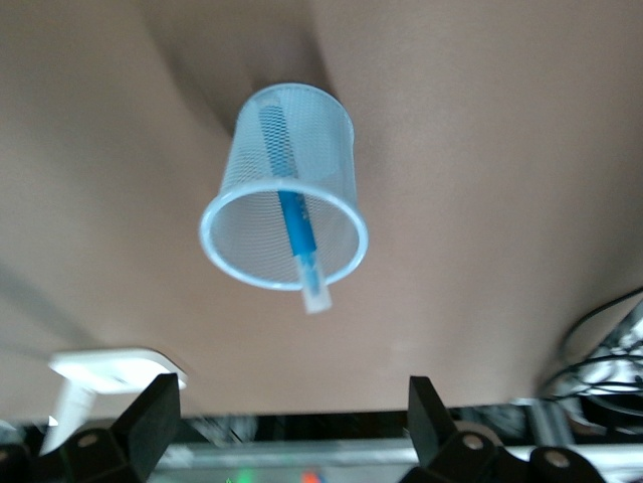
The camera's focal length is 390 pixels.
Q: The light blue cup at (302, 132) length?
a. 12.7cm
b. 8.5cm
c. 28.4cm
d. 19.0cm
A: a. 12.7cm
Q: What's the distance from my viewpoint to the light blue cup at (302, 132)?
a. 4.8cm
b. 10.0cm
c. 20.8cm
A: c. 20.8cm
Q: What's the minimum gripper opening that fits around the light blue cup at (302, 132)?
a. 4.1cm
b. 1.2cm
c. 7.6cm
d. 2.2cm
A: c. 7.6cm
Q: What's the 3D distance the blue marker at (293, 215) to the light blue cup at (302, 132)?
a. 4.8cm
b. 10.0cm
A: a. 4.8cm
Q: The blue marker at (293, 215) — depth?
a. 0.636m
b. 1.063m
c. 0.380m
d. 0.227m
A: d. 0.227m
